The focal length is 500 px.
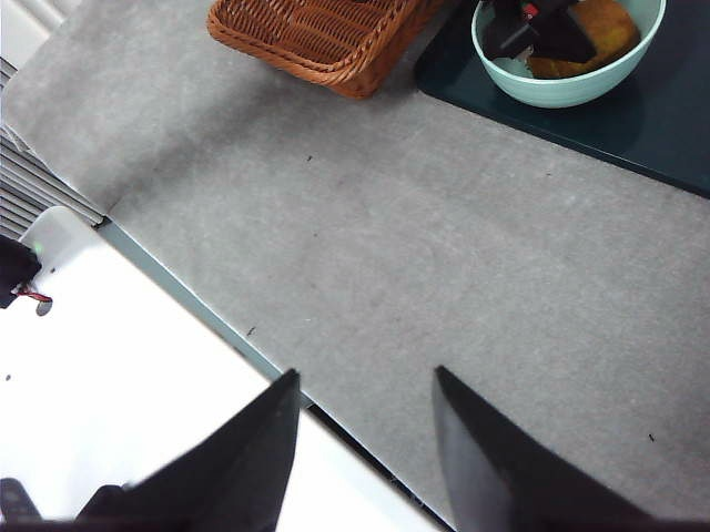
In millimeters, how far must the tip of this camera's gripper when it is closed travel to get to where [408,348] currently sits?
221

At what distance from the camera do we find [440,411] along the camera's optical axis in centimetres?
10.8

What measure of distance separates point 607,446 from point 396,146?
26.0cm

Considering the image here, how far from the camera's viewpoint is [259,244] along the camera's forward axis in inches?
16.47

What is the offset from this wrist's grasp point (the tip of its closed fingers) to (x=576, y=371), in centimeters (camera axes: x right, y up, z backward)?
(12.6, -3.5, -17.7)

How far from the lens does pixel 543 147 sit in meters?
0.36

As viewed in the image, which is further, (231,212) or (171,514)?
(231,212)

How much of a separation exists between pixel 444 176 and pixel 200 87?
0.969 ft

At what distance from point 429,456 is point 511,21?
0.29m

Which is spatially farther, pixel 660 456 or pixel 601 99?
pixel 601 99

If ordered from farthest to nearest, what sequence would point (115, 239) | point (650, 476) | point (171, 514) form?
point (115, 239) > point (650, 476) > point (171, 514)

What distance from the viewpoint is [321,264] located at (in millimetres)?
390

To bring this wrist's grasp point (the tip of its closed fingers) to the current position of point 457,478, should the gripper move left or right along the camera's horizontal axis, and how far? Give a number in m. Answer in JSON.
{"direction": "right", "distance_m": 0.018}

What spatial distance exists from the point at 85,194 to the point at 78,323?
0.15 m

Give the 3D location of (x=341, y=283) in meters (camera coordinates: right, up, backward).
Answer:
(-0.017, -0.014, -0.377)

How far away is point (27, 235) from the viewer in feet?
1.71

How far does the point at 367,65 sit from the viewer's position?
375 millimetres

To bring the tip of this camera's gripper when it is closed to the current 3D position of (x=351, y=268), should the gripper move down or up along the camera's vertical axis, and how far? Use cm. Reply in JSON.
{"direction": "up", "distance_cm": 2.7}

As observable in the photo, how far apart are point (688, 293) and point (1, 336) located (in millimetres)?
568

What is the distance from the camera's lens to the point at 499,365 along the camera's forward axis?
317 mm

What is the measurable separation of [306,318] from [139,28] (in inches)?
17.99

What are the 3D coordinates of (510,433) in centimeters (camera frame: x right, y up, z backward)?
(2.6, -3.0, -8.8)

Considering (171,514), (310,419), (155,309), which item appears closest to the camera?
(171,514)

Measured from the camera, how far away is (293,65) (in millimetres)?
395

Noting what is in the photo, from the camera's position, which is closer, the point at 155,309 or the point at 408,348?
the point at 408,348

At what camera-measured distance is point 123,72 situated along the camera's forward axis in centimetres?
57.8

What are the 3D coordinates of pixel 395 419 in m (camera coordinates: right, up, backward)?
(0.020, -0.101, -0.326)
